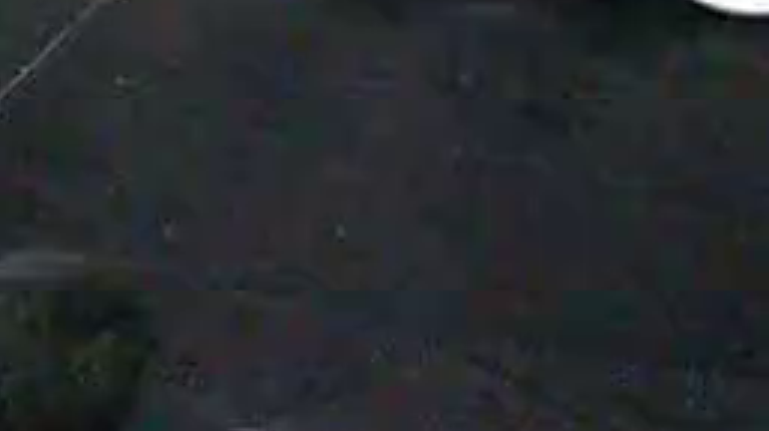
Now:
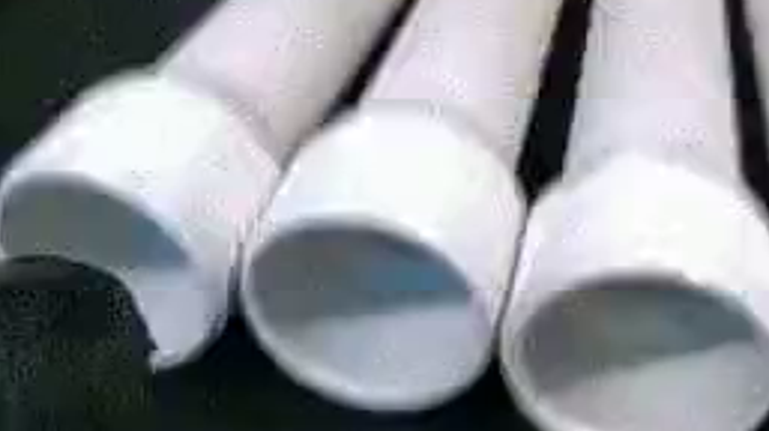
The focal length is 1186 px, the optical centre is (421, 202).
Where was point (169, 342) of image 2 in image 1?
out of view
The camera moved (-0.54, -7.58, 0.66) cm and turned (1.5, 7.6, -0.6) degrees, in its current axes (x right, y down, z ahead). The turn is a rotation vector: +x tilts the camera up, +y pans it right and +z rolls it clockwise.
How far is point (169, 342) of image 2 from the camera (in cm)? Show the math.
Match in image 1: out of view, so can't triangulate
Depth ≈ 23.8 cm
